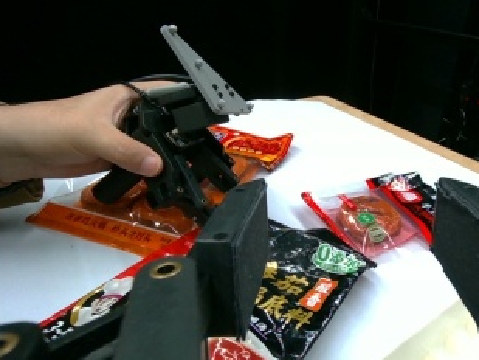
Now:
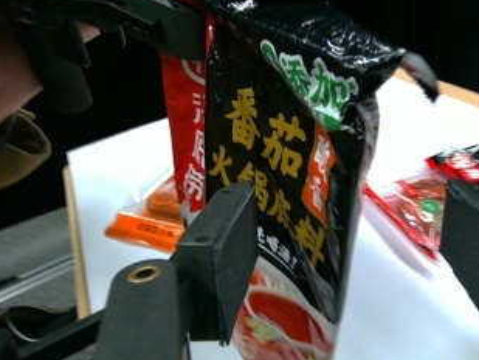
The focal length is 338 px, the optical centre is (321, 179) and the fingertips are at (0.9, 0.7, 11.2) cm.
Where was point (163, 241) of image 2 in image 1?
[93, 232]
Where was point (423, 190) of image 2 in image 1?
[361, 204]
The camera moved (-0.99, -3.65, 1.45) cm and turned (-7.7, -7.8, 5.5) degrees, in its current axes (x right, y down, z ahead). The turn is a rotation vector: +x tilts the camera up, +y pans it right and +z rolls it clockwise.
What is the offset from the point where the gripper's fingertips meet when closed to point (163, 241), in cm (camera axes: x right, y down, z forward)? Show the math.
Match in image 1: (93, 232)
Lens distortion: small
Corrected for the turn = (93, 232) rotated by (7.7, 7.8, -5.5) degrees = (161, 201)
Shift in y = 201 − 241 = -40 px
Pixels from centre = 201 − 179 = 22 px
Depth = (focal length × move down − pixels from centre × move ahead) ÷ shift = (338 × (-3.65) − 22 × 1.45) ÷ (-40) = (-1233.7 − 31.9) ÷ (-40) = -1265.6 ÷ (-40) = 31.6 cm
Right of the camera = (x − centre x) × depth ÷ focal length = (163 − 321) × 31.6 ÷ 338 = -14.8 cm
Down from the camera = (y − centre y) × depth ÷ focal length = (241 − 179) × 31.6 ÷ 338 = 5.8 cm
Offset = (right, down, depth) − fingertips = (-14.8, 5.8, 31.6) − (0.9, 0.7, 11.2) = (-15.7, 5.1, 20.4) cm
If I closed now, would that point be between the fingertips? no
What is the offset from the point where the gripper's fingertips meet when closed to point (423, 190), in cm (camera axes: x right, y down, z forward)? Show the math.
Match in image 1: (361, 204)
Lens distortion: small
Corrected for the turn = (361, 204) rotated by (7.7, 7.8, -5.5) degrees = (409, 152)
Shift in y = 152 − 190 = -38 px
Pixels from centre = 152 − 179 = -27 px
Depth = (focal length × move down − pixels from centre × move ahead) ÷ shift = (338 × (-3.65) − (-27) × 1.45) ÷ (-38) = (-1233.7 − (-39.15)) ÷ (-38) = -1194.55 ÷ (-38) = 31.4 cm
Right of the camera = (x − centre x) × depth ÷ focal length = (423 − 321) × 31.4 ÷ 338 = 9.5 cm
Down from the camera = (y − centre y) × depth ÷ focal length = (190 − 179) × 31.4 ÷ 338 = 1.0 cm
Offset = (right, down, depth) − fingertips = (9.5, 1.0, 31.4) − (0.9, 0.7, 11.2) = (8.6, 0.3, 20.2) cm
If I closed now, would that point be between the fingertips? no
